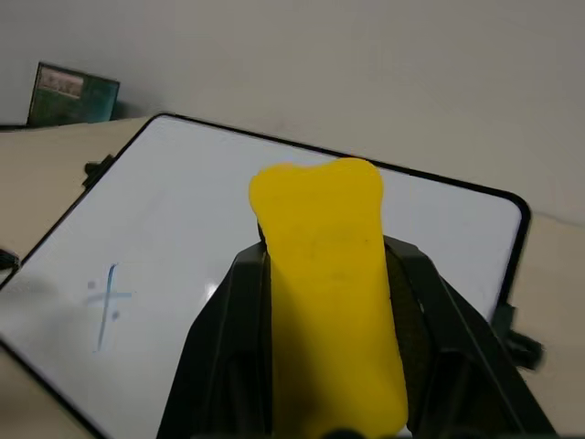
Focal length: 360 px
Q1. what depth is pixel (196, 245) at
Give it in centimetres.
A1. 21.6 centimetres

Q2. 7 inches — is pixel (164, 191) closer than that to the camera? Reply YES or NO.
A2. NO

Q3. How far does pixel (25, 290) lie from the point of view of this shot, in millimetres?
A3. 228 millimetres

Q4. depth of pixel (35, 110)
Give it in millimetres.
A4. 946 millimetres

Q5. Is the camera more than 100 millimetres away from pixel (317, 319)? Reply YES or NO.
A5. NO

